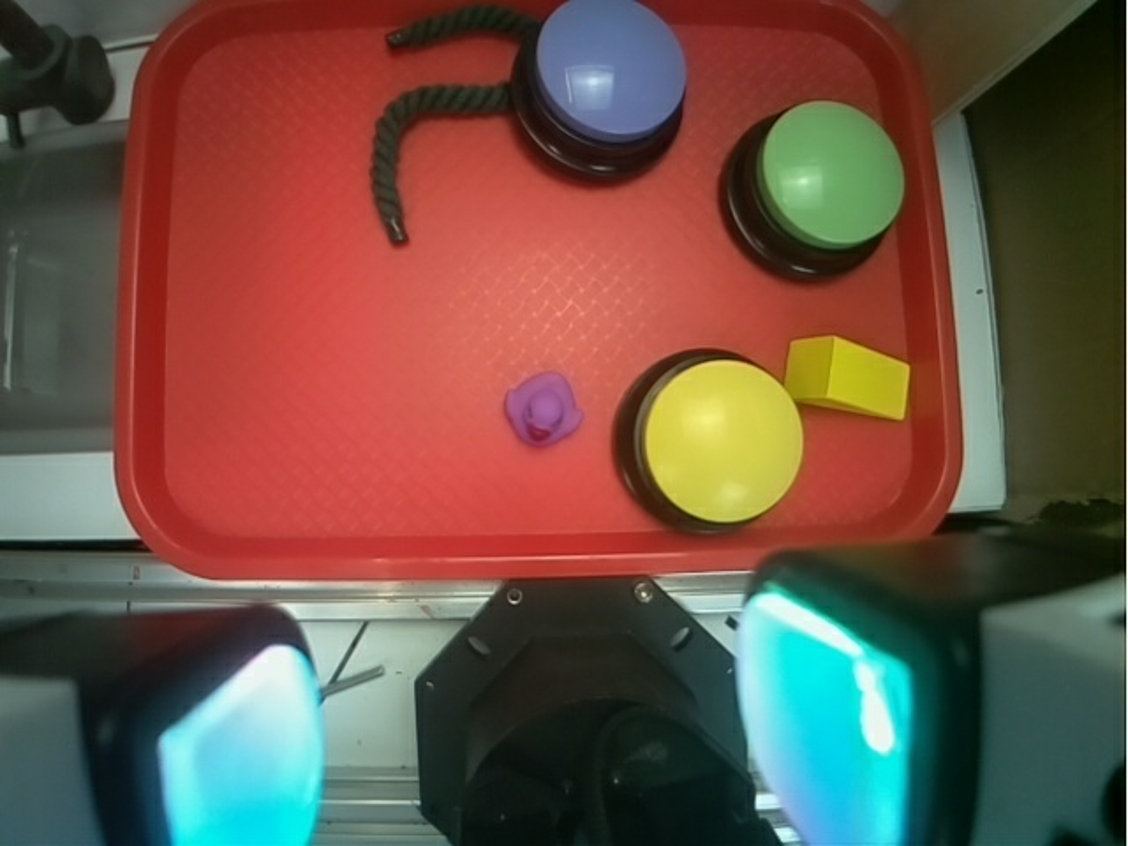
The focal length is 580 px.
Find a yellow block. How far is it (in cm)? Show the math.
Position in the image: (850, 376)
Opposite edges: (788, 365), (908, 387)
Span in pixels = √((908 - 788)² + (387 - 365)²) = 122 px
Real span ≈ 6.0 cm
Distance from the camera = focal length · real span / span in pixels = 580 · 6.0 / 122 = 28.5 cm
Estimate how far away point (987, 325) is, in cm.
30.2
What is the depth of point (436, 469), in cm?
27.9
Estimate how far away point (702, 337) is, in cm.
28.7
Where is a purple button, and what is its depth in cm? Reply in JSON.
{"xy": [608, 78], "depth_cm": 25.7}
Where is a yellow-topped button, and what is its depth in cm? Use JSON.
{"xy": [716, 441], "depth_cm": 24.6}
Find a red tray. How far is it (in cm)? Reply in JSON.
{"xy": [284, 388], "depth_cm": 28.0}
